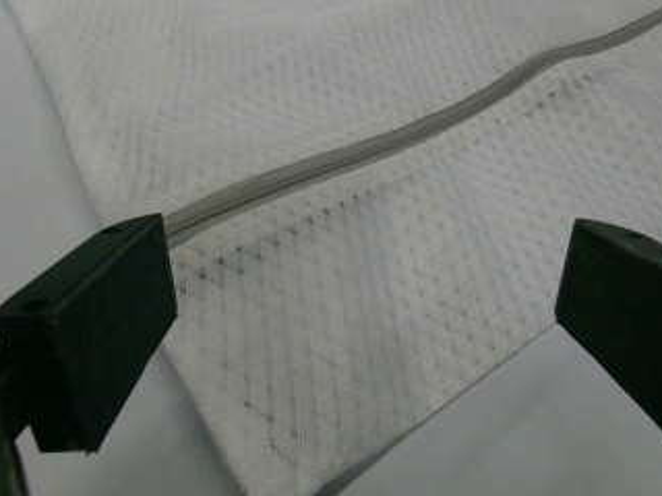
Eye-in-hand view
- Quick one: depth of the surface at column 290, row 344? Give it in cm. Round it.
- 14 cm
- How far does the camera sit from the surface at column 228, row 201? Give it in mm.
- 162 mm
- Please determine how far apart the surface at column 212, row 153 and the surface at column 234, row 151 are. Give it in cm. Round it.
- 1 cm
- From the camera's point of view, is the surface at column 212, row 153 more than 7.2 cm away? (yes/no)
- yes
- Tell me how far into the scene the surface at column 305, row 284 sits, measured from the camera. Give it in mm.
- 146 mm
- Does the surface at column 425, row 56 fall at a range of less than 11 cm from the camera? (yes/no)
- no
